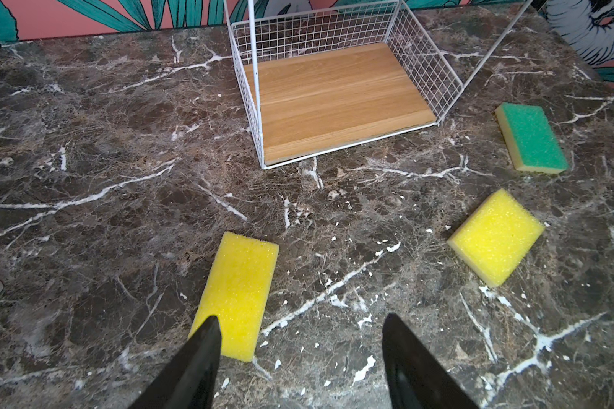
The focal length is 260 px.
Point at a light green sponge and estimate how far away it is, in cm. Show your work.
Pixel: (531, 138)
Edges: (514, 104), (544, 172)
Apparent size = sqrt((544 - 514)**2 + (172 - 104)**2) = 74 px
Physical size ~ 11.9 cm
Depth = focal length * physical size / apparent size = 260 * 11.9 / 74 = 41.8 cm
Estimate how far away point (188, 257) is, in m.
0.317
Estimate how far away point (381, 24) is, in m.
0.548
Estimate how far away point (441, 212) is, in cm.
36.7
